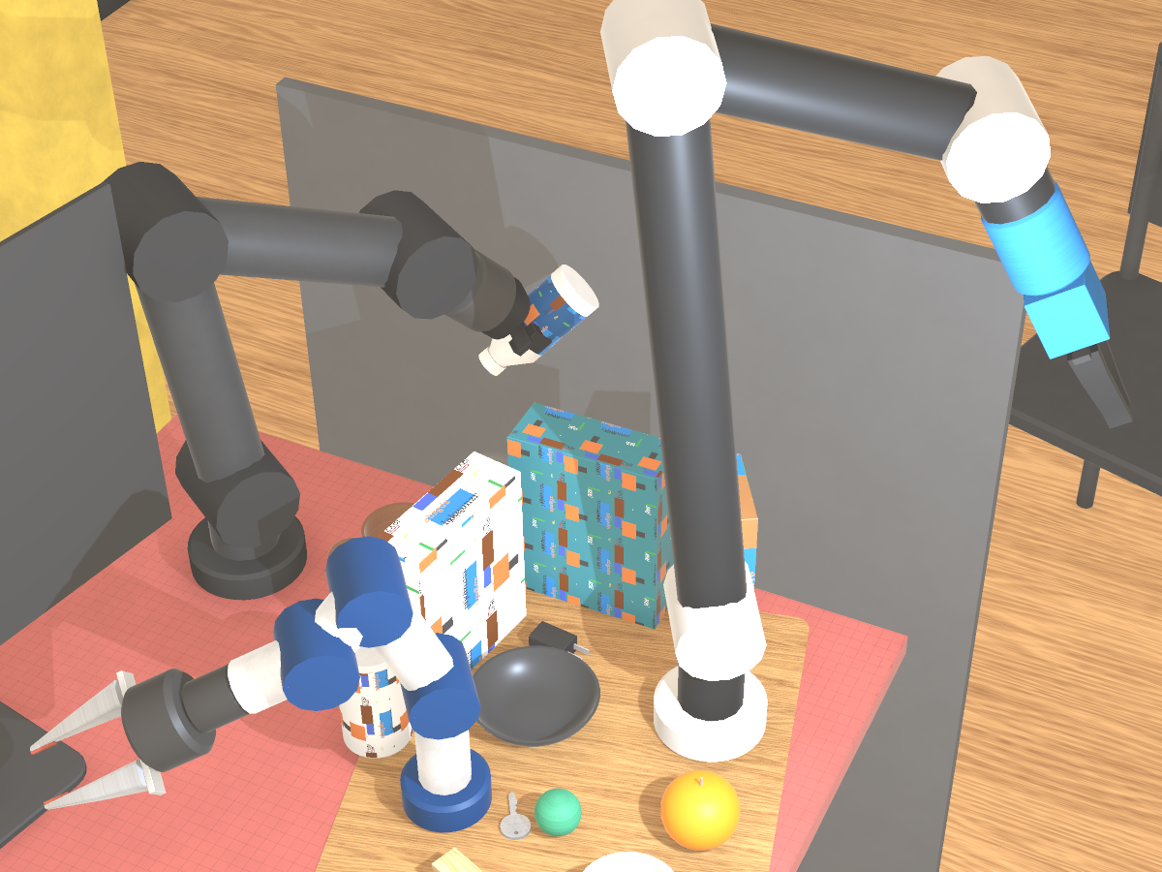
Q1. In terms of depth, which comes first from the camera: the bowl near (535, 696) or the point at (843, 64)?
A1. the point at (843, 64)

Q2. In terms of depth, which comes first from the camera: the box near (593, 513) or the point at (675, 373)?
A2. the point at (675, 373)

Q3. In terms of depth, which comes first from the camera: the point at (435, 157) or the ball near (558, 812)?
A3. the ball near (558, 812)

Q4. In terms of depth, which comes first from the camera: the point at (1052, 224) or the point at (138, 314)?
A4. the point at (1052, 224)

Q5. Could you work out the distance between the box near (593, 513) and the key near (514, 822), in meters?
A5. 0.31 meters

